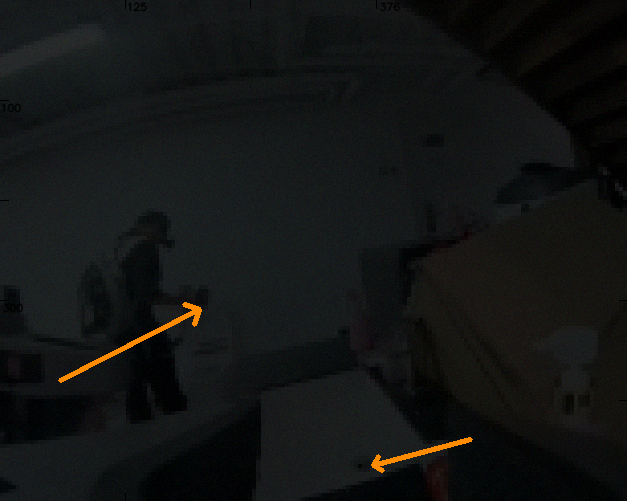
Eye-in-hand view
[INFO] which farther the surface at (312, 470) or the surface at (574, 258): surface at (312, 470)
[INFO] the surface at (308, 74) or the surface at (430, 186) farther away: surface at (430, 186)
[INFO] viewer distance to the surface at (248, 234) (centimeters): 263
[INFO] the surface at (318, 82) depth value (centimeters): 233
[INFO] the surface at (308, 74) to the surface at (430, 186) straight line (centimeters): 163
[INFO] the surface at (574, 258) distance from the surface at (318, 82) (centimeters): 242
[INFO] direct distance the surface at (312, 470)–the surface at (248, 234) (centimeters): 227
